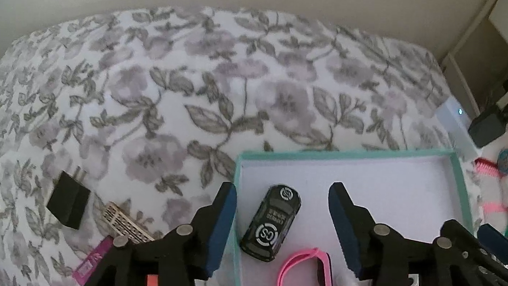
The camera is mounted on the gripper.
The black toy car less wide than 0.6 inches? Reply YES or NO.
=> NO.
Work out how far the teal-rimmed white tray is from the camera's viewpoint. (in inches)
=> It's about 8.6 inches away.
